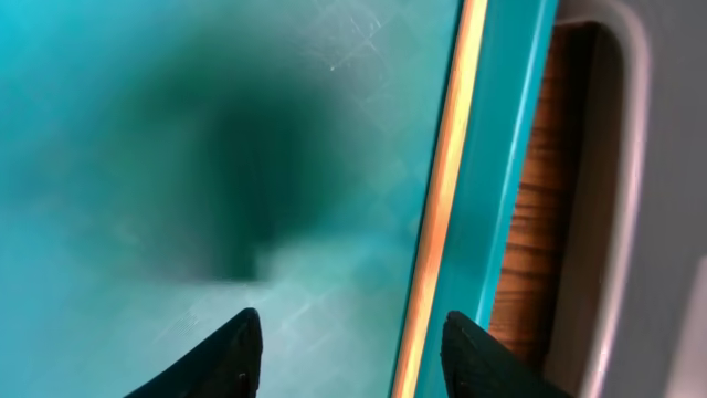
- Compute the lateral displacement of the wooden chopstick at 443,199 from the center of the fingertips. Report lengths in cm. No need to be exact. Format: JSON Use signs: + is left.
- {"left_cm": -3}
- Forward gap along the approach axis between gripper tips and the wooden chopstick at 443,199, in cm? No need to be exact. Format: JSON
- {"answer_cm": 3}
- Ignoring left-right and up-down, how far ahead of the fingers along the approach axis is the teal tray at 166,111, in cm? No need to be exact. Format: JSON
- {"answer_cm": 3}
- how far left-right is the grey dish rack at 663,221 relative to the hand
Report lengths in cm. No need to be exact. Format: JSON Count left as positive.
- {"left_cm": -7}
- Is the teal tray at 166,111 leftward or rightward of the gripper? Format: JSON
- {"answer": "left"}
